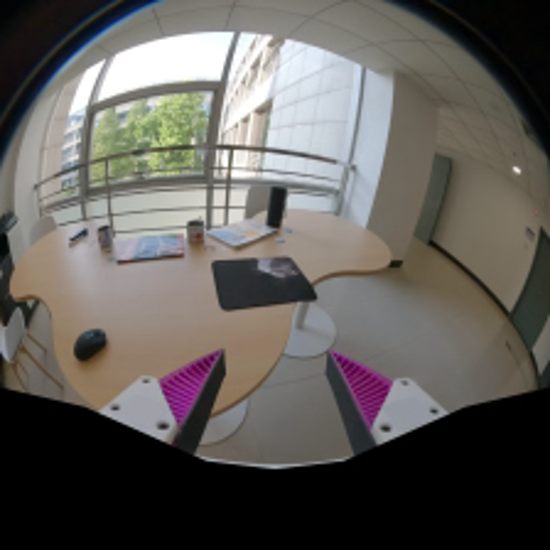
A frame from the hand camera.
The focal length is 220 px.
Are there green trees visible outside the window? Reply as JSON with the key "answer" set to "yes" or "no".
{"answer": "yes"}
Work out how far the dark mouse mat located at 261,281 is from the camera's viewpoint. Reply in plain English.
The camera is separated from the dark mouse mat located at 261,281 by 68 cm.
Taking depth into account, what's the distance between the book located at 148,246 and the spot at 143,148? Reply in plain English.
Straight-line distance, the book located at 148,246 to the spot at 143,148: 155 cm.
How much more distant from the viewpoint is the book located at 148,246 than the wooden desk located at 148,308? Reply in plain English.
Taking the wooden desk located at 148,308 as the reference, the book located at 148,246 is farther away by 25 cm.
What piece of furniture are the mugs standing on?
The wooden table
Estimate how far from the lens the railing located at 173,160 is. Reply in plain English.
The image puts the railing located at 173,160 at a depth of 169 cm.
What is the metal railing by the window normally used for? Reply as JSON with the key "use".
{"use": "stopping people from falling"}
